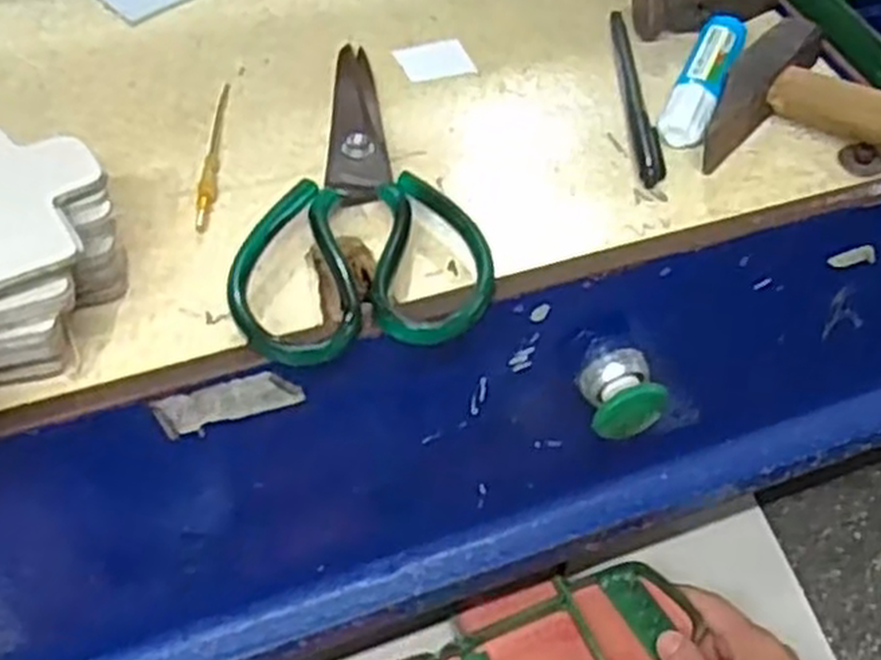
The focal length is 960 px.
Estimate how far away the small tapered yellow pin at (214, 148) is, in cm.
45.2
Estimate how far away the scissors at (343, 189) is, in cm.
43.3
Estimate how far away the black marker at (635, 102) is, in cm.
49.3
